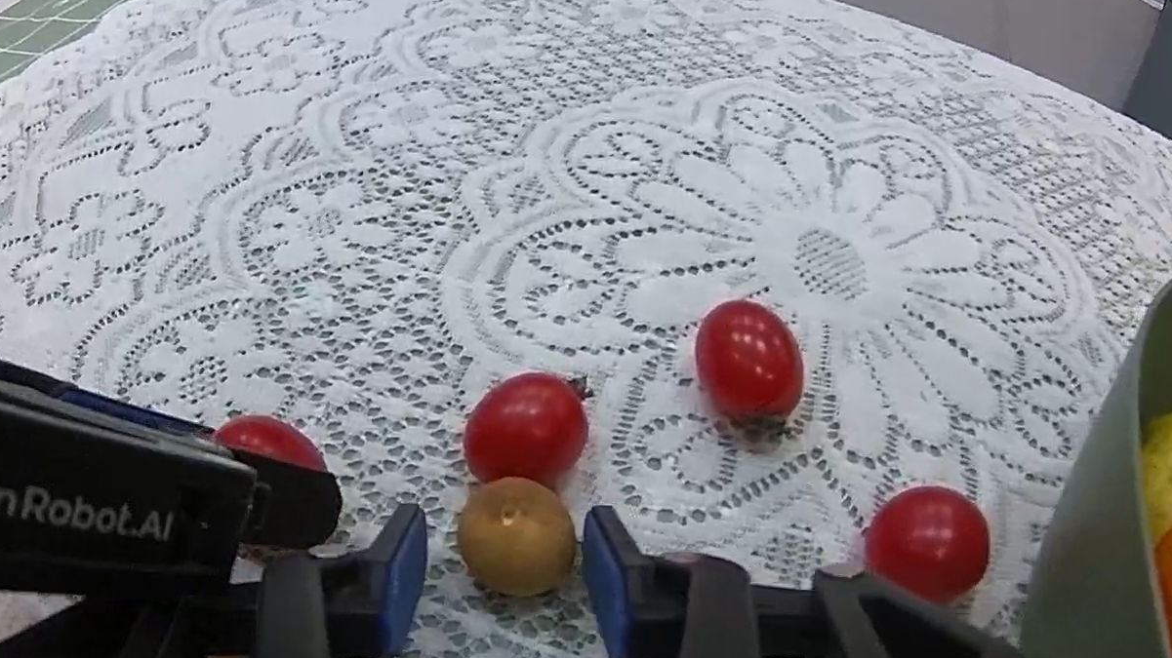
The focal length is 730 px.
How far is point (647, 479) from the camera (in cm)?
18.5
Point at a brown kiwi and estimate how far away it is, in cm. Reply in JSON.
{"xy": [515, 536], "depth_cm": 15.0}
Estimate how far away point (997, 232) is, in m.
0.254
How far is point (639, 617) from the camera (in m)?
0.096
